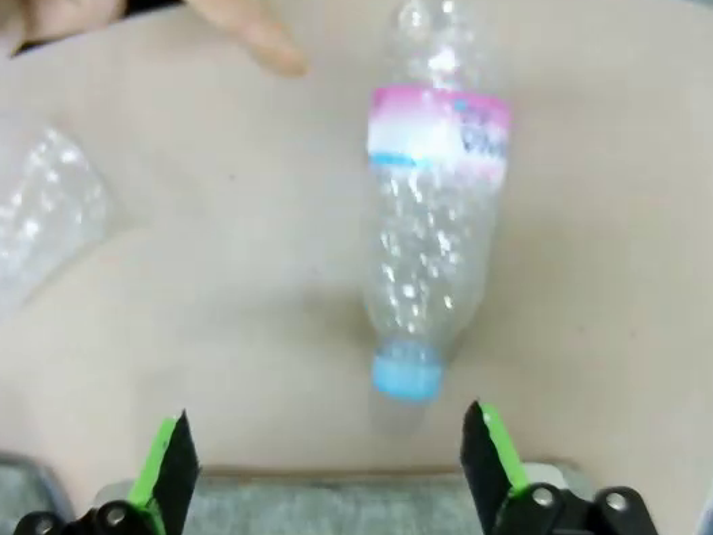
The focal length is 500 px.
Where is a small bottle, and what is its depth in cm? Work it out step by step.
Pixel: (432, 229)
Opposite edges: (371, 198), (500, 200)
Size in pixels = sqrt((500 - 371)^2 + (200 - 198)^2) = 129 px
Physical size ≈ 5.3 cm
Depth = focal length * physical size / size in pixels = 500 * 5.3 / 129 = 20.5 cm
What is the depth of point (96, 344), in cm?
27.3
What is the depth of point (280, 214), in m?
0.236
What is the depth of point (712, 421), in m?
0.212
